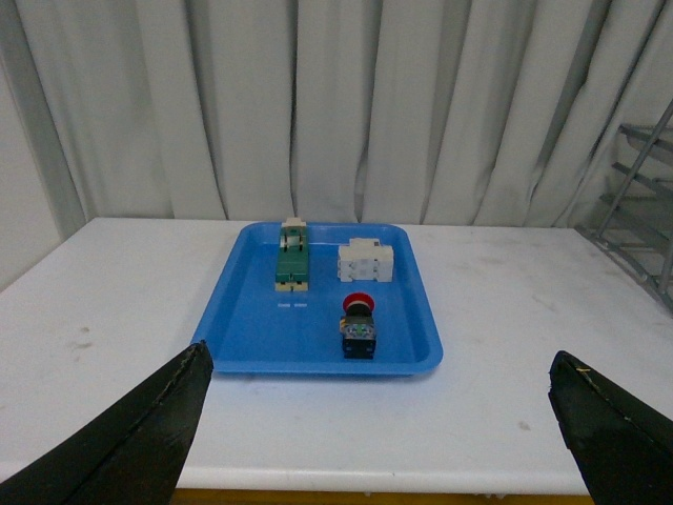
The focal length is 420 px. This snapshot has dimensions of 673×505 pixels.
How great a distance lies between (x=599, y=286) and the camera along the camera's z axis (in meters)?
0.591

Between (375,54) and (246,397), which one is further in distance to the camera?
(375,54)

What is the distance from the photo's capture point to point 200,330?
0.450 m

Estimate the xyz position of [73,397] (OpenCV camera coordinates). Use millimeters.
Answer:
(-260, 136, 410)

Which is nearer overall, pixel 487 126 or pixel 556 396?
pixel 556 396

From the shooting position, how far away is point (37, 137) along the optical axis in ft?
2.047

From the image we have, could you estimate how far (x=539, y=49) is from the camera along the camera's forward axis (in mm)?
568

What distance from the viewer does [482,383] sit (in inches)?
17.07

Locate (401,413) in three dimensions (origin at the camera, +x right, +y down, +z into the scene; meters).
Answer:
(0.062, 0.148, 0.399)

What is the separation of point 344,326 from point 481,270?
26.7cm

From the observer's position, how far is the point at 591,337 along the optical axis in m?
0.501

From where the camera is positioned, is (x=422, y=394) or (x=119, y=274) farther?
(x=119, y=274)

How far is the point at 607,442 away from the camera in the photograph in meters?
0.080

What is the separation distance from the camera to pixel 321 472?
0.346 metres

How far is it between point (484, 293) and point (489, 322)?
63 millimetres

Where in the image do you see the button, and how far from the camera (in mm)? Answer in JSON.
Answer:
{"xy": [358, 325], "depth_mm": 458}

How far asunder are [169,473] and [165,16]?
632 mm

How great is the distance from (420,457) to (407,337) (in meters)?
0.152
